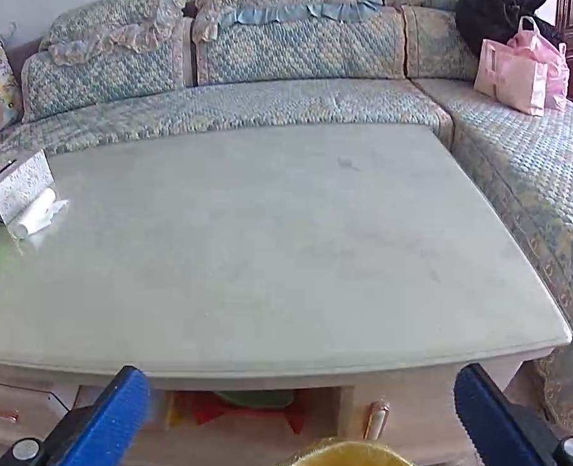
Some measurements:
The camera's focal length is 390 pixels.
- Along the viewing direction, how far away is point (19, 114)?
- Approx. 1.647 meters
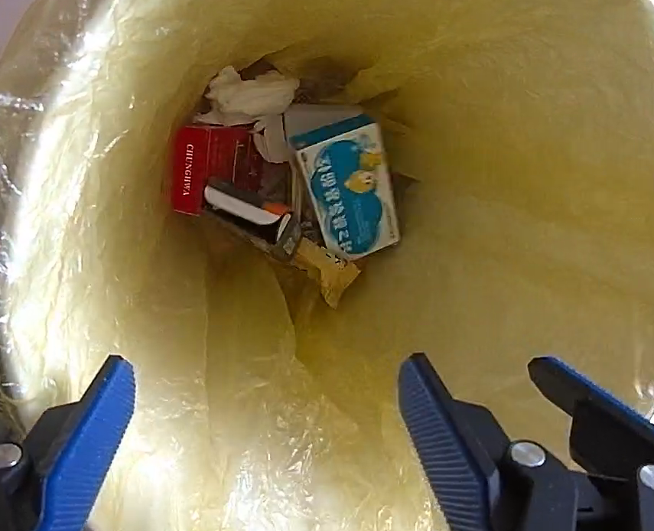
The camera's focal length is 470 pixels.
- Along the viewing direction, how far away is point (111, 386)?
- Approx. 0.098 meters
